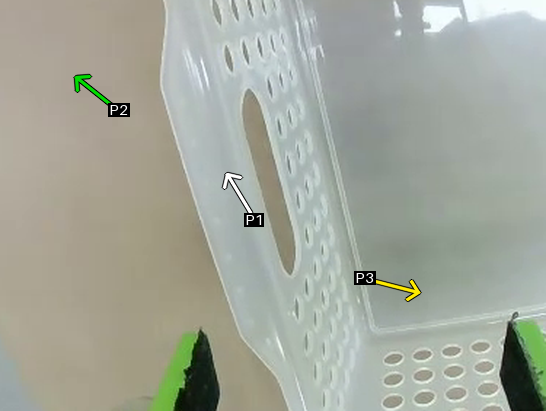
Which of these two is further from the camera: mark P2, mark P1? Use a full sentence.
Of mark P2 and mark P1, the more distant from the viewpoint is mark P2.

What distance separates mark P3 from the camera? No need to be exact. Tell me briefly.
The depth at mark P3 is 209 mm.

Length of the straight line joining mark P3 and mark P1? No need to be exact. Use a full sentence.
The distance separating mark P3 and mark P1 is roughly 116 mm.

